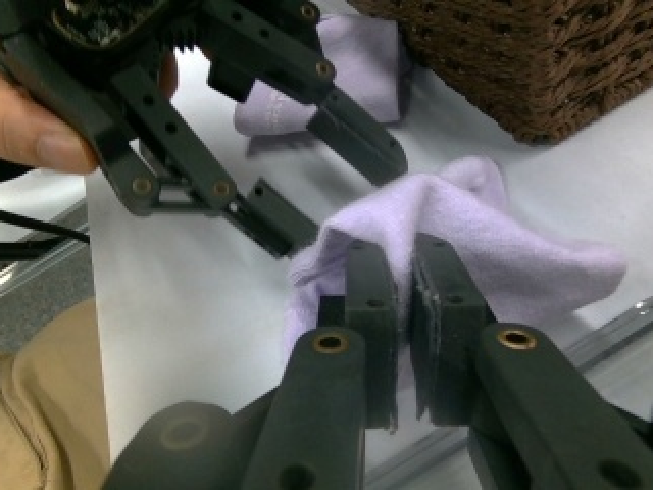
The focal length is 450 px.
(1) How far off is pixel x=641, y=235 from whoever took this picture in centimeters?
Solution: 14.1 cm
(2) Are the camera and pixel x=554, y=109 separated by more than 40 cm? Reply YES or NO.
Solution: NO
(3) Say the depth of pixel x=562, y=284. (Unit: centimeters)
Solution: 10.5 cm
